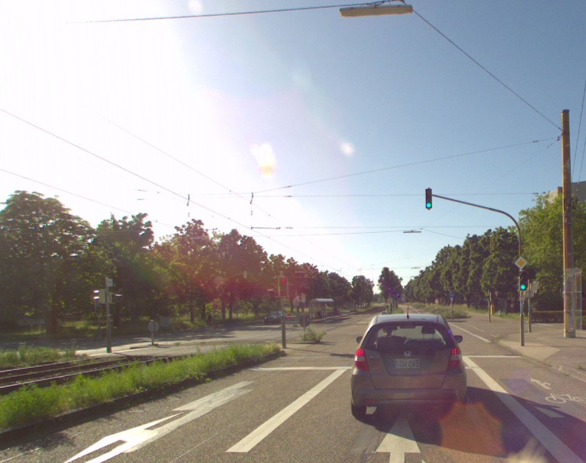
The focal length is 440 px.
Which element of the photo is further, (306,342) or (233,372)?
(306,342)

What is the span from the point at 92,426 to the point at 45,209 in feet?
146

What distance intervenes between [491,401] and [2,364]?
51.0 feet

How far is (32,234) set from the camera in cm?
4457

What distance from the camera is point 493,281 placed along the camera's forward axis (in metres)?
50.9

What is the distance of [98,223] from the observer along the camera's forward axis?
162 feet

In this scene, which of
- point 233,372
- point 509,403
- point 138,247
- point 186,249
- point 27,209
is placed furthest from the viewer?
point 186,249

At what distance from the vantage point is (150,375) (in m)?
9.48

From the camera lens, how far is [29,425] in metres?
6.47

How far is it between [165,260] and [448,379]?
5689cm

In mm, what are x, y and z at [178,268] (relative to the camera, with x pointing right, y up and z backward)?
(-11476, -4305, -52751)

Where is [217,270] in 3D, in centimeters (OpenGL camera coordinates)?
(-906, -530, -6244)

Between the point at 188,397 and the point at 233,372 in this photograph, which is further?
the point at 233,372

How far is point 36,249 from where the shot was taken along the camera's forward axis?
4410cm

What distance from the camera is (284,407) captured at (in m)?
7.17

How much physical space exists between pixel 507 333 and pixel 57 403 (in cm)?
2362

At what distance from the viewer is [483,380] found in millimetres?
8670

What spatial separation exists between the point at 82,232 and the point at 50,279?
6749 millimetres

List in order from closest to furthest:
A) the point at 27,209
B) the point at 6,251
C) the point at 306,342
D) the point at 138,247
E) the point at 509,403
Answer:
1. the point at 509,403
2. the point at 306,342
3. the point at 6,251
4. the point at 27,209
5. the point at 138,247

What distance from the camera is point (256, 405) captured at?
24.9 ft

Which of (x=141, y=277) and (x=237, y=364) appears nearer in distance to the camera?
(x=237, y=364)

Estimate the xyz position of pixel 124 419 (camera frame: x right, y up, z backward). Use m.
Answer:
(-2.41, -2.78, -7.12)

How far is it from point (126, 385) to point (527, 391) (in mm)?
7332
